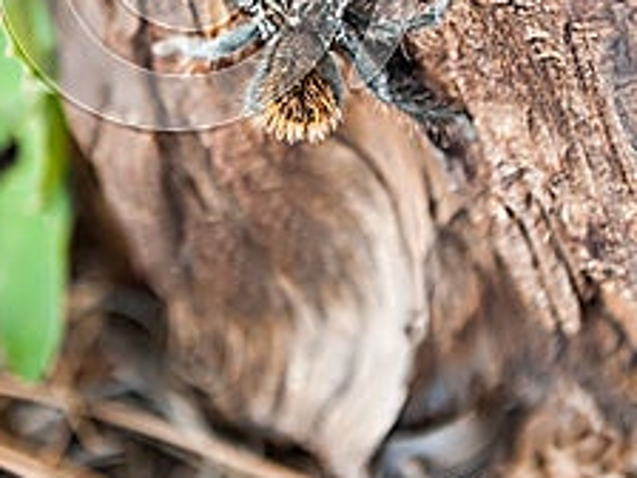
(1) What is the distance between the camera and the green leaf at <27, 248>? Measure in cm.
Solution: 49.3
